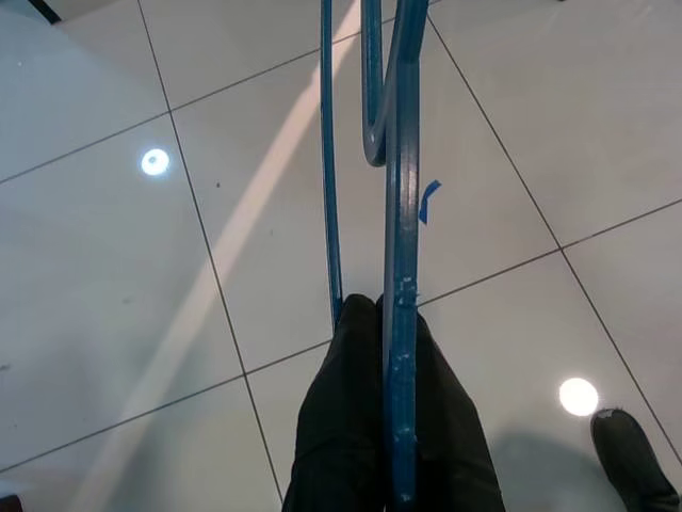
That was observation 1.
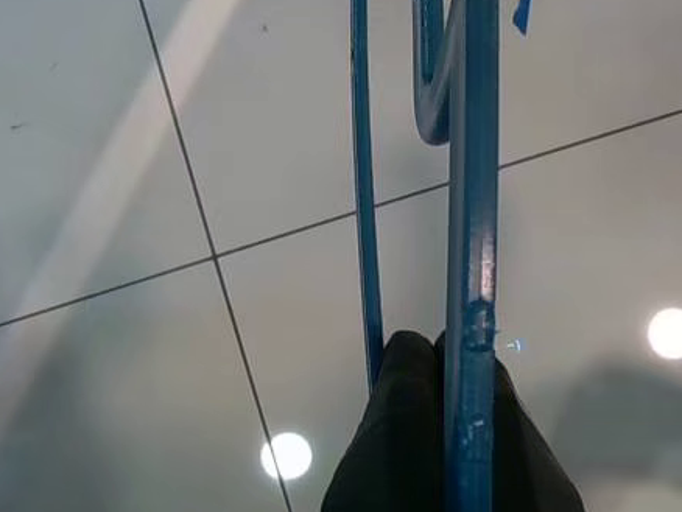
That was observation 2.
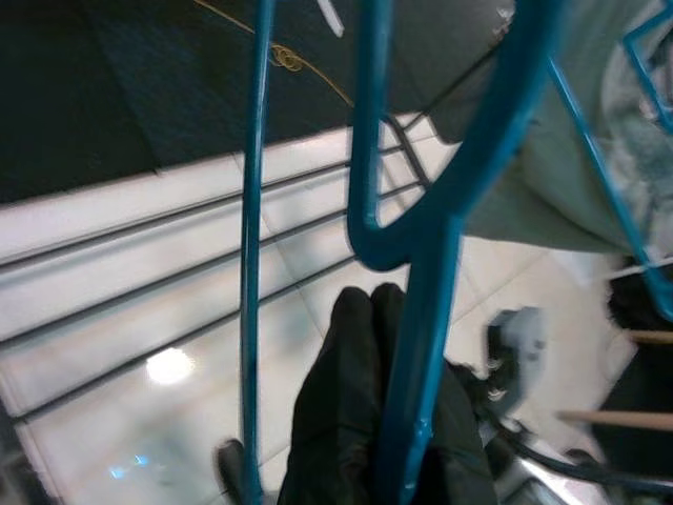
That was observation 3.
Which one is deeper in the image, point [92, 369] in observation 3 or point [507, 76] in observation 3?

point [92, 369] in observation 3

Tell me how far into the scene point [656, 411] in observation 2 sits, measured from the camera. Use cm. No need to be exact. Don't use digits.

fifty-seven centimetres

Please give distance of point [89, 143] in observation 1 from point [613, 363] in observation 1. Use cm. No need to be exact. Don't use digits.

ninety-seven centimetres

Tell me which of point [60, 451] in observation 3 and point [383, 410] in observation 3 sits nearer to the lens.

point [383, 410] in observation 3

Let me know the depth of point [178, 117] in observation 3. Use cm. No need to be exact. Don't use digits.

ninety centimetres

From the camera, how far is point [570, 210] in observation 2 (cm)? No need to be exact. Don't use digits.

fifty-eight centimetres

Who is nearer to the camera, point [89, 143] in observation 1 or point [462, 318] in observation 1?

point [462, 318] in observation 1

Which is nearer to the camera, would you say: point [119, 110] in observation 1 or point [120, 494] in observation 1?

point [120, 494] in observation 1

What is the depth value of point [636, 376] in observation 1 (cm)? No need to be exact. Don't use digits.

sixty centimetres

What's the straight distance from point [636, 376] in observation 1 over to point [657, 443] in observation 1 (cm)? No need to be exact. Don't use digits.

nine centimetres

